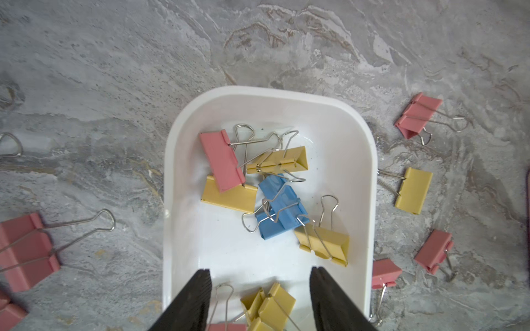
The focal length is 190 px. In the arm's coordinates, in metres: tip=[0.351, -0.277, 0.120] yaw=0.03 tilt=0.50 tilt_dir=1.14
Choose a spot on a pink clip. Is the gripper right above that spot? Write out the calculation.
Pink clip: pixel (229, 176)
Going straight down, the gripper lands at: (237, 219)
Error right in the image ≈ -0.010 m
Error up in the image ≈ 0.043 m
Image right, in the arm's axes = (cos(yaw), sin(yaw)) = (cos(0.03), sin(0.03)) = (1.000, 0.030)
Image up, in the arm's axes = (-sin(yaw), cos(yaw)) = (-0.030, 1.000)
Move = error right * image right + error up * image up = -0.010 * (1.000, 0.030) + 0.043 * (-0.030, 1.000) = (-0.011, 0.043) m
Target = tip + move = (0.351, -0.277) + (-0.011, 0.043) = (0.340, -0.234) m
Length of the move = sqrt((-0.011)^2 + 0.043^2) = 0.044 m
Lined up (within 0.02 m)? 0.044 >= 0.02, so no
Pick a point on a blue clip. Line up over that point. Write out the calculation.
Blue clip: pixel (275, 183)
Going straight down, the gripper lands at: (237, 219)
Error right in the image ≈ 0.034 m
Error up in the image ≈ 0.036 m
Image right, in the arm's axes = (cos(yaw), sin(yaw)) = (cos(0.03), sin(0.03)) = (1.000, 0.030)
Image up, in the arm's axes = (-sin(yaw), cos(yaw)) = (-0.030, 1.000)
Move = error right * image right + error up * image up = 0.034 * (1.000, 0.030) + 0.036 * (-0.030, 1.000) = (0.033, 0.037) m
Target = tip + move = (0.351, -0.277) + (0.033, 0.037) = (0.384, -0.240) m
Length of the move = sqrt(0.033^2 + 0.037^2) = 0.050 m
Lined up before the move (within 0.02 m)? 0.050 >= 0.02, so no
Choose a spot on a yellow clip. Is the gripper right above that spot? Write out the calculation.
Yellow clip: pixel (238, 199)
Going straight down, the gripper lands at: (237, 219)
Error right in the image ≈ 0.000 m
Error up in the image ≈ 0.022 m
Image right, in the arm's axes = (cos(yaw), sin(yaw)) = (cos(0.03), sin(0.03)) = (1.000, 0.030)
Image up, in the arm's axes = (-sin(yaw), cos(yaw)) = (-0.030, 1.000)
Move = error right * image right + error up * image up = 0.000 * (1.000, 0.030) + 0.022 * (-0.030, 1.000) = (-0.001, 0.022) m
Target = tip + move = (0.351, -0.277) + (-0.001, 0.022) = (0.350, -0.255) m
Length of the move = sqrt((-0.001)^2 + 0.022^2) = 0.022 m
Lined up (within 0.02 m)? 0.022 >= 0.02, so no
